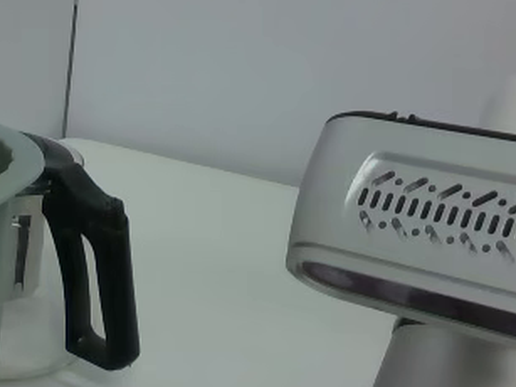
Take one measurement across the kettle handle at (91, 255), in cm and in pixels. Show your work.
Actual size ~ 11.0 cm
Edge pixels: (76, 161), (111, 369)
Apparent size = sqrt((111 - 76)**2 + (369 - 161)**2) = 211 px
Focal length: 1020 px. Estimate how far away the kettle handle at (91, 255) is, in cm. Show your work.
Distance = focal length * actual size / apparent size = 1020 * 11.0 / 211 = 53.2 cm
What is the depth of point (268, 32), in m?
0.880
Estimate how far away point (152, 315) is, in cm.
64.7
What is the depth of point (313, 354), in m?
0.623
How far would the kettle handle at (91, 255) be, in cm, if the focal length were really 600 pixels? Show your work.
Distance = focal length * actual size / apparent size = 600 * 11.0 / 211 = 31.3 cm
